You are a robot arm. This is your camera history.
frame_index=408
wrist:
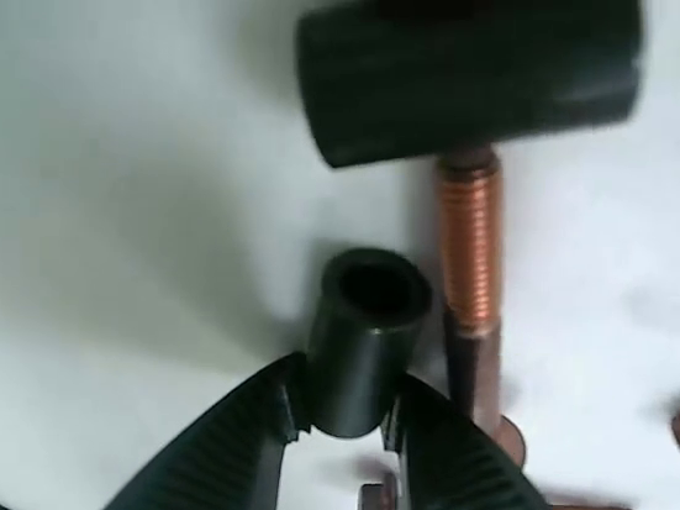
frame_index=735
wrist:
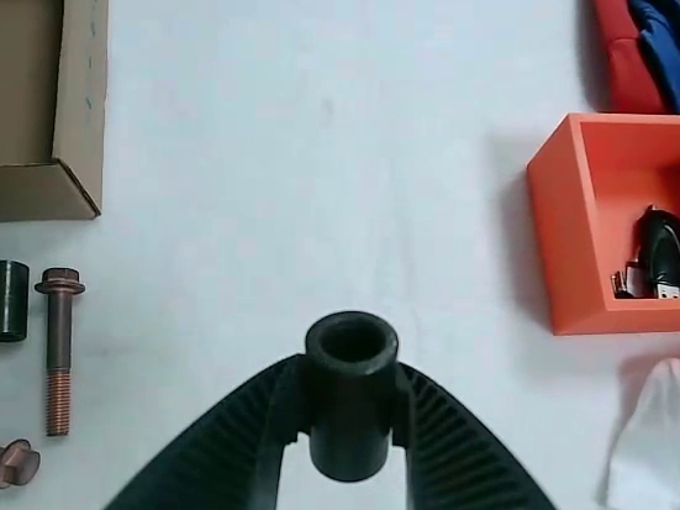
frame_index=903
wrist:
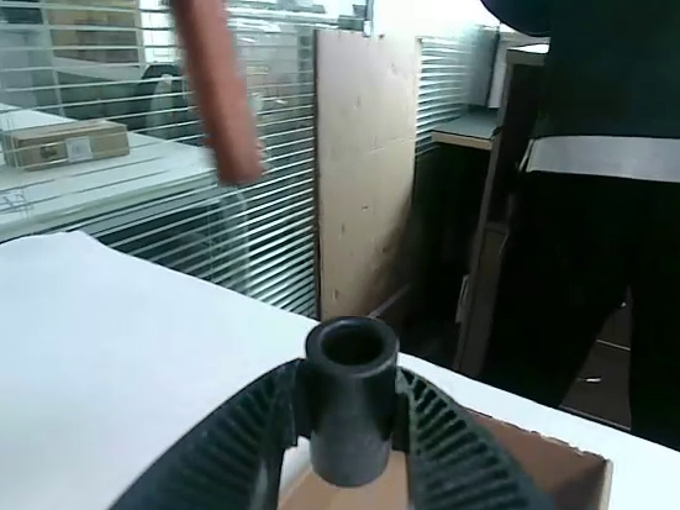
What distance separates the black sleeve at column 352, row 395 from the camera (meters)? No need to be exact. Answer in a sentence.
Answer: In camera coordinates, the black sleeve at column 352, row 395 has a depth of 0.12 m.
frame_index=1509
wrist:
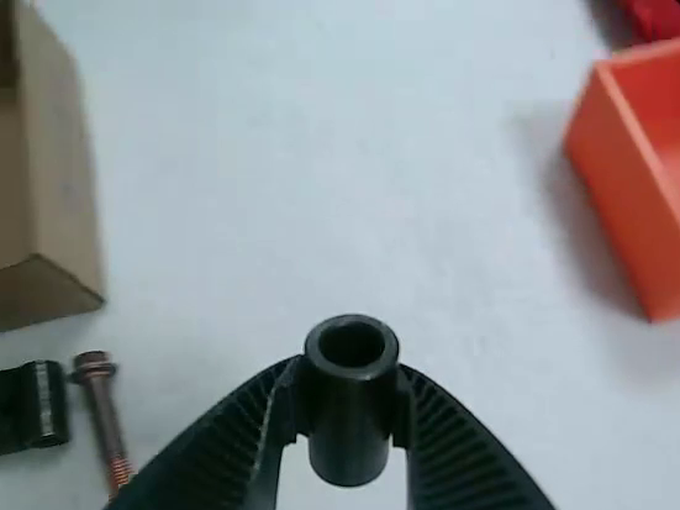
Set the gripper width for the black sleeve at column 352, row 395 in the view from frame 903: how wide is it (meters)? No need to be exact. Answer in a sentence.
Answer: To grasp the black sleeve at column 352, row 395 in the view from frame 903, the gripper must open about 0.02 m.
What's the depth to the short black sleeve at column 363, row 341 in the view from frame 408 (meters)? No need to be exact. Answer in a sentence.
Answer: From the lens, the short black sleeve at column 363, row 341 in the view from frame 408 is about 0.10 m away.
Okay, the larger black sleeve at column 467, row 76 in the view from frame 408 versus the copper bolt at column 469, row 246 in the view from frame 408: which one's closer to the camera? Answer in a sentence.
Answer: Comparing the larger black sleeve at column 467, row 76 in the view from frame 408 with the copper bolt at column 469, row 246 in the view from frame 408, the nearer to the camera is the larger black sleeve.
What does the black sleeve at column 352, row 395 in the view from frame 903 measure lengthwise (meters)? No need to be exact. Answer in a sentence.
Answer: In real life, the black sleeve at column 352, row 395 in the view from frame 903 is about 0.04 m long.
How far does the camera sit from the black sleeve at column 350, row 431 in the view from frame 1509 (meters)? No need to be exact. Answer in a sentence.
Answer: The range from the camera to the black sleeve at column 350, row 431 in the view from frame 1509 is 0.13 m.
